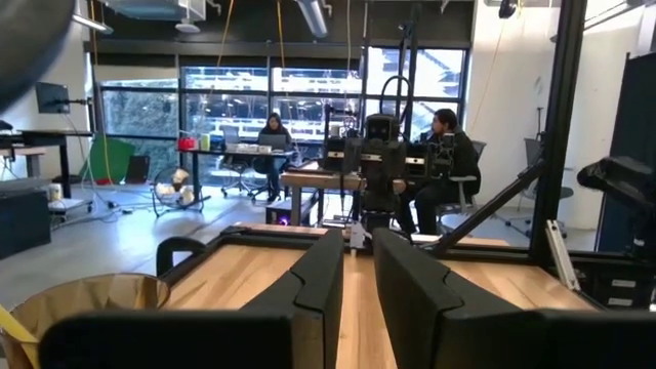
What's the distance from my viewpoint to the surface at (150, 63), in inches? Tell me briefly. The distance between the lens and the surface at (150, 63) is 180.6 in.
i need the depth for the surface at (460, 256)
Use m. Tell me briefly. The z-distance from the camera to the surface at (460, 256) is 0.751 m.
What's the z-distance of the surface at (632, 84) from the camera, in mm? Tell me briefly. The surface at (632, 84) is at a depth of 2337 mm.
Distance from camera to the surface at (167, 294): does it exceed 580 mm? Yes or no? No.
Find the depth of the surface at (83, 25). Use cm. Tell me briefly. Looking through the camera, the surface at (83, 25) is about 428.6 cm away.
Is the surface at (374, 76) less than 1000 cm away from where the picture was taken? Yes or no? Yes.
